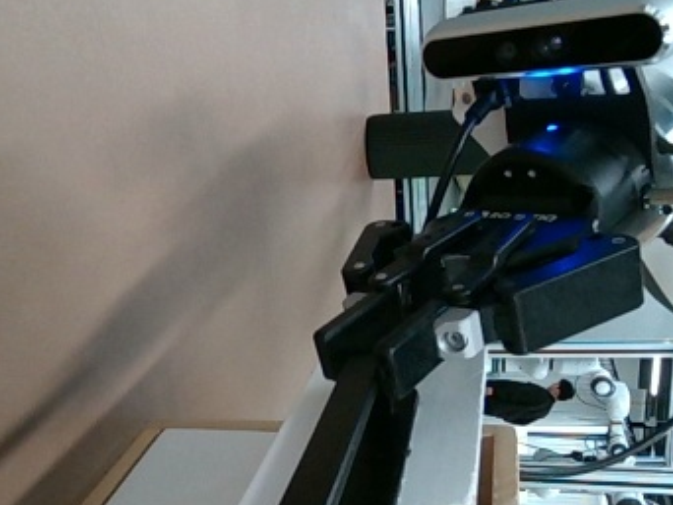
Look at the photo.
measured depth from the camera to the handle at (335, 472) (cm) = 20.3
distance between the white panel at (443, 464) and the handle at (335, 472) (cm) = 5.9
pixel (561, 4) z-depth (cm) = 32.2
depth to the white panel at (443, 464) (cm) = 24.9
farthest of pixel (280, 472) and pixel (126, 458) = pixel (126, 458)
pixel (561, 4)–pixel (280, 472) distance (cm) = 22.0
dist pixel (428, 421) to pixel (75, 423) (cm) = 18.8
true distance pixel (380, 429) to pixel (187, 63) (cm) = 34.5
